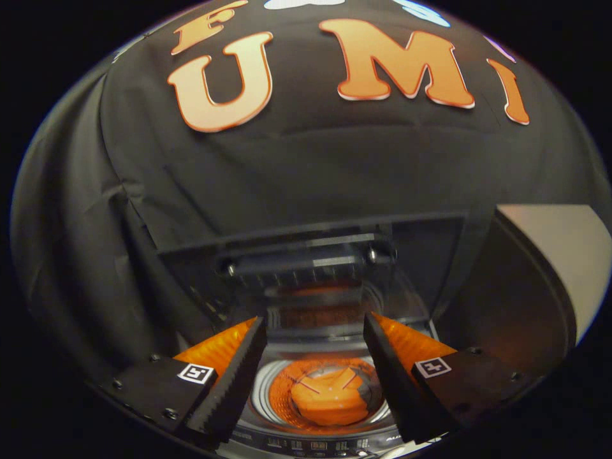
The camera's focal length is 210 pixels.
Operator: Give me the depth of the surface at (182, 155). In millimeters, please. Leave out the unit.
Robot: 475
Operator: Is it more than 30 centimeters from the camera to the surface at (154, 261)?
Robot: Yes.
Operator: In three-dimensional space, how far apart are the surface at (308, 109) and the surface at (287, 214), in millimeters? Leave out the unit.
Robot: 316
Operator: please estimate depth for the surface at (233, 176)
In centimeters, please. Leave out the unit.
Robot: 50.2
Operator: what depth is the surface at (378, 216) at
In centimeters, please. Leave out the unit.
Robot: 52.6
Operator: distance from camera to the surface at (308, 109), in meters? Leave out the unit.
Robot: 0.379
